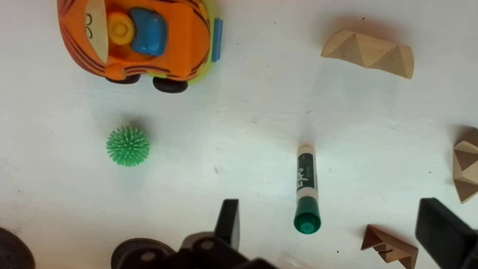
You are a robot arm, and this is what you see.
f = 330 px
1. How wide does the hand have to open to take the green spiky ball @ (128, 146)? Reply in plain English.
Measured across, the green spiky ball @ (128, 146) comes to 4.0 centimetres.
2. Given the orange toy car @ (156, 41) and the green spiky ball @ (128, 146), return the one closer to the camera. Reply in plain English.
Checking the orange toy car @ (156, 41) against the green spiky ball @ (128, 146), the one with less depth is the orange toy car.
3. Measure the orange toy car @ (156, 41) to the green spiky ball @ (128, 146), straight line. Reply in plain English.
As the crow flies, the orange toy car @ (156, 41) to the green spiky ball @ (128, 146) is 10.6 centimetres.
